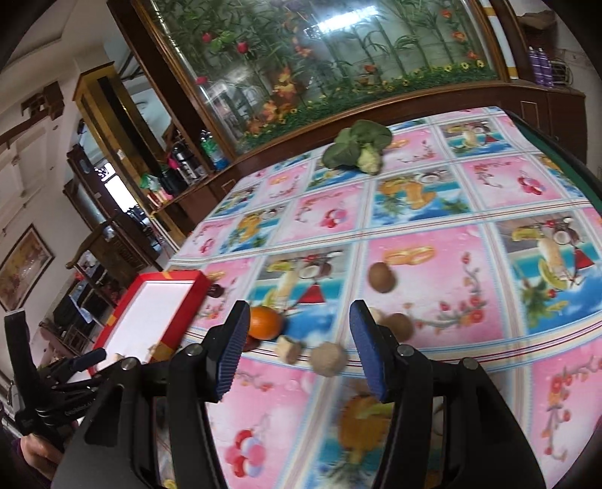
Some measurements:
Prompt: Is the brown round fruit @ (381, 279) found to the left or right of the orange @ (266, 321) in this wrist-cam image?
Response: right

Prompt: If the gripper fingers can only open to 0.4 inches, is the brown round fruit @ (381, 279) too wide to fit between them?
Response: yes

